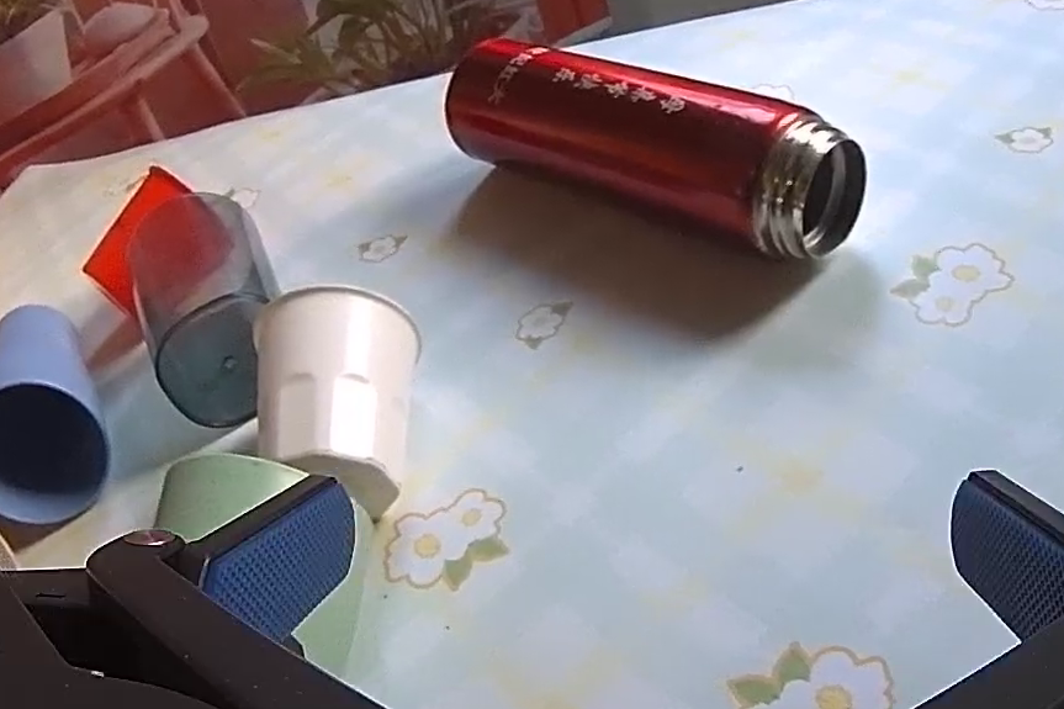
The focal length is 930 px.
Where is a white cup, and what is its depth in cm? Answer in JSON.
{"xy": [335, 350], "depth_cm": 29.8}
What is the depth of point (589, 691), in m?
0.24
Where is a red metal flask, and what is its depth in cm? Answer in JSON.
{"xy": [753, 167], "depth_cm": 32.6}
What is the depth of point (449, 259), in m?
0.41
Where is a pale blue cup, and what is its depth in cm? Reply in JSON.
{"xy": [33, 450], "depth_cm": 34.4}
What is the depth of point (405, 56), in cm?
108.0
